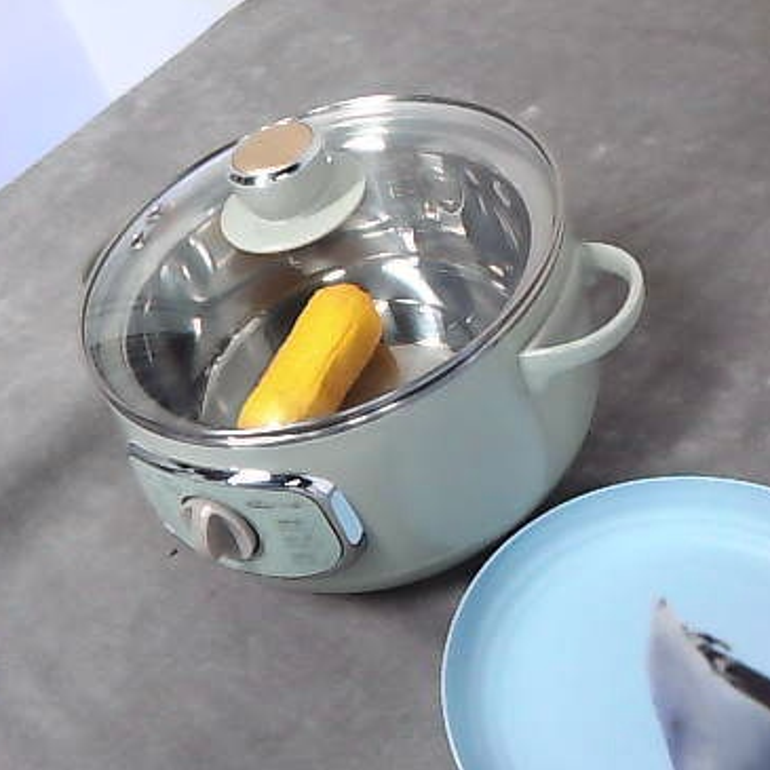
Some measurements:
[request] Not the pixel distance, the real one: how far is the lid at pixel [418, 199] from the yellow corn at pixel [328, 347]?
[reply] 10.2 cm
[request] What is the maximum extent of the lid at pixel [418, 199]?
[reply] 23.7 cm
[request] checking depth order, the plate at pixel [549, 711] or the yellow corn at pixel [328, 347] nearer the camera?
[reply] the plate
